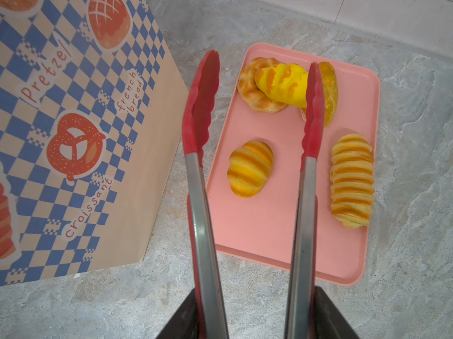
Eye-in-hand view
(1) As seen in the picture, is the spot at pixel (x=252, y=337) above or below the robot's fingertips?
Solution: below
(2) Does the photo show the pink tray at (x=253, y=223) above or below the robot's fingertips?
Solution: above
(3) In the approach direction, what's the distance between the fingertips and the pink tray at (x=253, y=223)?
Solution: approximately 7.8 in
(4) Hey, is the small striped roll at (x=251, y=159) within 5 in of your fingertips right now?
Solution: no
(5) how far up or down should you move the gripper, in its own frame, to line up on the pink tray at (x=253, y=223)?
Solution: down: 4.2 in
